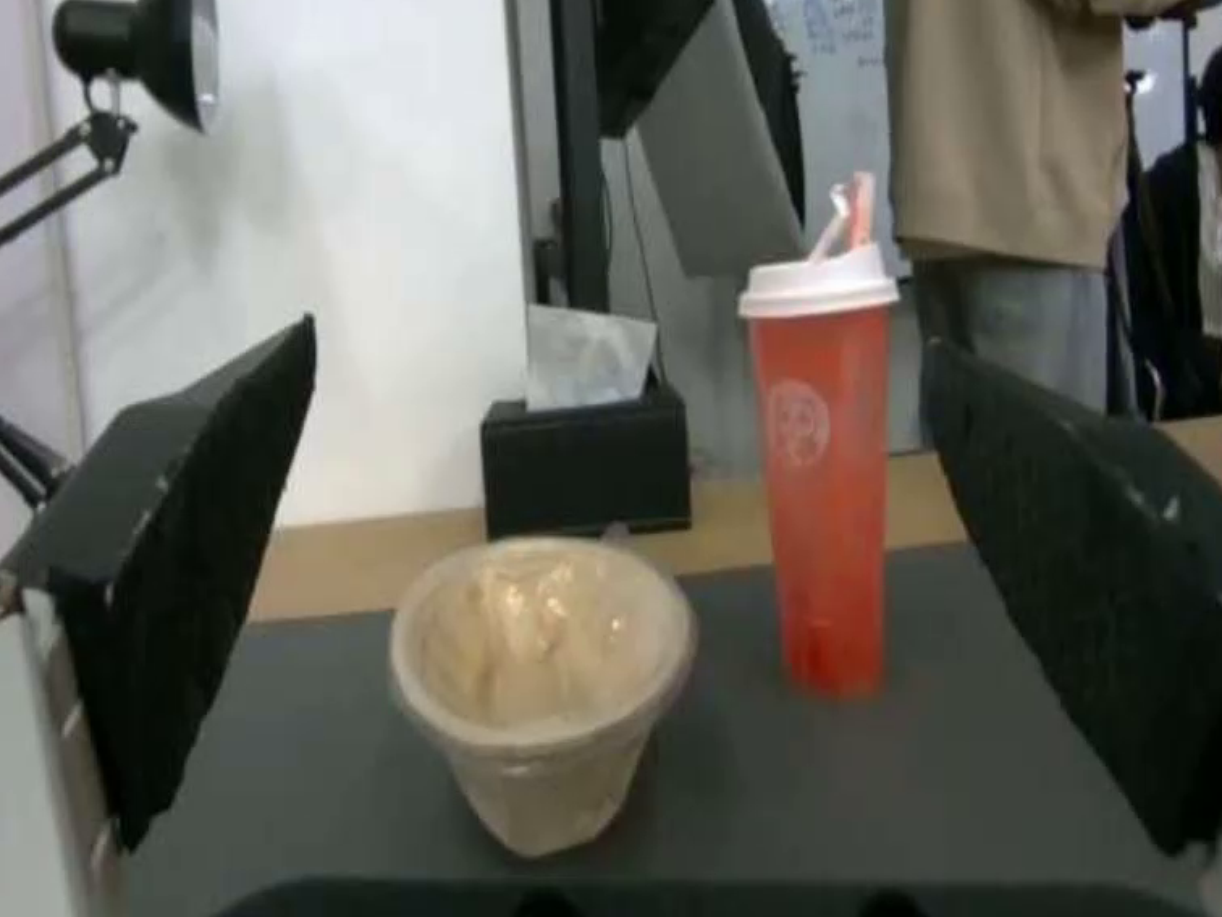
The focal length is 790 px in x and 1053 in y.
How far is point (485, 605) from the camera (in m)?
0.477
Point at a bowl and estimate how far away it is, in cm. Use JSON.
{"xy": [540, 681], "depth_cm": 44.6}
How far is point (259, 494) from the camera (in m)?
0.108
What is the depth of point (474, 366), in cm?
91.3
